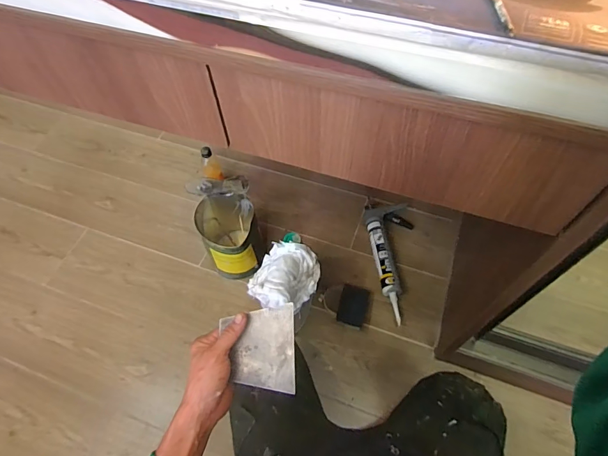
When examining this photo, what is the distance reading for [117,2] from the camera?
0.412 meters

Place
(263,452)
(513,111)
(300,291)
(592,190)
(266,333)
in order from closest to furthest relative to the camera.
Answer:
(513,111) < (592,190) < (266,333) < (263,452) < (300,291)

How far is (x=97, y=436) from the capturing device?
827mm

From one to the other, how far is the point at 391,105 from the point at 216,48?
198mm

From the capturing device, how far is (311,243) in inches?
44.66

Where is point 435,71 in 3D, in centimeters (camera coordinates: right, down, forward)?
(11.9, -14.0, 34.2)

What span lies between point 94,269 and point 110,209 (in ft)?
0.617

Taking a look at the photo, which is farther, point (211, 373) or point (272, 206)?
point (272, 206)

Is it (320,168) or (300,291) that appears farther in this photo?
(300,291)

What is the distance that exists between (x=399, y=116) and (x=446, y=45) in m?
0.096

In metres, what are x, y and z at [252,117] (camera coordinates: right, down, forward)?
(-0.066, -0.143, 0.493)

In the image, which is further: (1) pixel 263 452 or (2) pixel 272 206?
(2) pixel 272 206

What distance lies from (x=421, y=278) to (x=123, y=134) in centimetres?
107.8

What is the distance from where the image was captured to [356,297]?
0.977 m

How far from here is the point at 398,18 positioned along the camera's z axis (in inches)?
12.51

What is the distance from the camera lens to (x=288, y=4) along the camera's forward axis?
335 millimetres

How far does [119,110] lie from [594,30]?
1.916 ft

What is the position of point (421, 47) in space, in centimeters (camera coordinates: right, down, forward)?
(10.1, -15.6, 32.9)

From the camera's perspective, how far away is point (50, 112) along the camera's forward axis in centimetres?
135.4

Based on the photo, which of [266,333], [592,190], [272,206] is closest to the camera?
[592,190]

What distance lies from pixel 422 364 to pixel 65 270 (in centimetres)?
100.4

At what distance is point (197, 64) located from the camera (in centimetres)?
44.9

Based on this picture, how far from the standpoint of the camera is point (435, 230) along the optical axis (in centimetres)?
113.0
